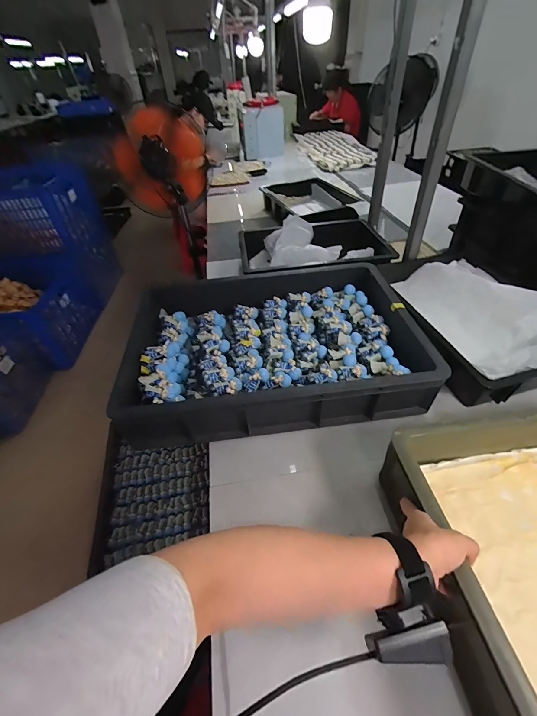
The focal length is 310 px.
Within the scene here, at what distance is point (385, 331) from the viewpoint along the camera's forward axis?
69.0 cm

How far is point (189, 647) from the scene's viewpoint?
19.6cm

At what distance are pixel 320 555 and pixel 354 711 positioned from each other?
9.36 inches

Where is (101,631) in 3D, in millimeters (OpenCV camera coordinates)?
(-83, 136, 153)

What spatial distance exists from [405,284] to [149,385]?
2.340 ft

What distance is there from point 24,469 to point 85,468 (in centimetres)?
25.0

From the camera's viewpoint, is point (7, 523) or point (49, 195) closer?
point (7, 523)

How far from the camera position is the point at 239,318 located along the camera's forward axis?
0.779 m

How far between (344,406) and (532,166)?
105.5 cm

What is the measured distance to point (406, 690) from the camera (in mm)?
356

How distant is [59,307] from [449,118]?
2.058 metres

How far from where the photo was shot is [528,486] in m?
0.489

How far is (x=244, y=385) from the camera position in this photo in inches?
23.85

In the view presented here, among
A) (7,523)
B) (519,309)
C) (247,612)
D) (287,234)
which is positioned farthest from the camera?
(7,523)

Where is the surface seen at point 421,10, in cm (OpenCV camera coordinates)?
(87.3, -198.4, 176.2)

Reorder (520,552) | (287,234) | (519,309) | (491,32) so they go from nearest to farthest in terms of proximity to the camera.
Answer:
(520,552) → (519,309) → (287,234) → (491,32)

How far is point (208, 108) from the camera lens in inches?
75.91

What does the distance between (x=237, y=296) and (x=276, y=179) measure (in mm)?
1676

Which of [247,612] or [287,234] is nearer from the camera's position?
[247,612]

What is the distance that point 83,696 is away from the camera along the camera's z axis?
0.135 meters

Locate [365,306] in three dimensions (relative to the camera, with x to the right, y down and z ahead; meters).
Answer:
(0.234, -0.125, 0.748)

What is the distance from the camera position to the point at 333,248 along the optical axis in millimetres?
950

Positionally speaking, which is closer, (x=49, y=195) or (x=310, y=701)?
(x=310, y=701)
